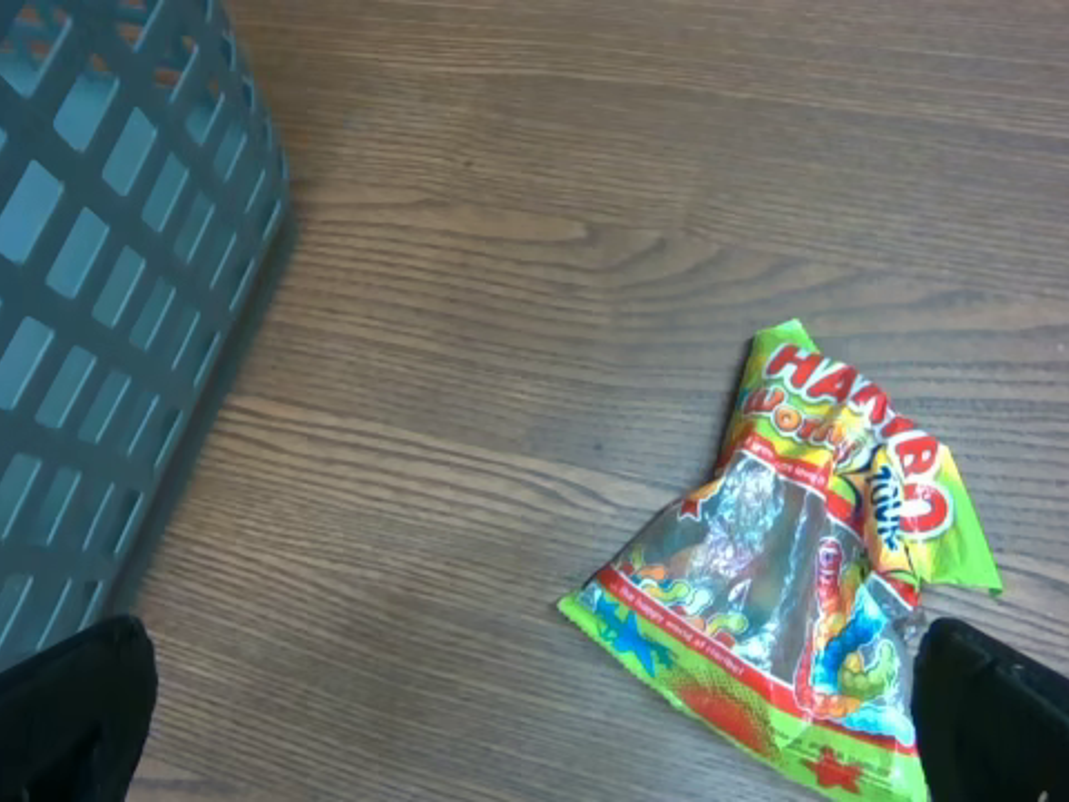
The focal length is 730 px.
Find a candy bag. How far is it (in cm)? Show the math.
Location: (751, 604)
Opposite edges: (720, 730), (934, 440)
Size in the image = √((934 - 720)² + (730 - 440)²) = 360 px
Real size ≈ 13.4 cm
Distance = focal length × real size / size in the image = 730 × 13.4 / 360 = 27.2 cm
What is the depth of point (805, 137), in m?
0.367
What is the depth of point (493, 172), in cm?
37.7
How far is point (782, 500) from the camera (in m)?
0.272
